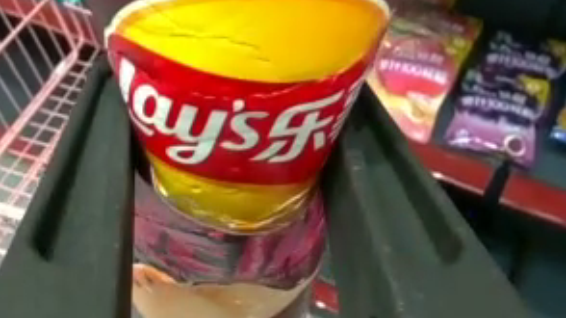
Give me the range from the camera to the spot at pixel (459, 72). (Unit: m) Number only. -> 0.953
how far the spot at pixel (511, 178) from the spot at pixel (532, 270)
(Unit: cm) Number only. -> 43.8
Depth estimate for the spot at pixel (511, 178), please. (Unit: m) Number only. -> 0.865
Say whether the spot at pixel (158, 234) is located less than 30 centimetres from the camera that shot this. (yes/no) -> yes
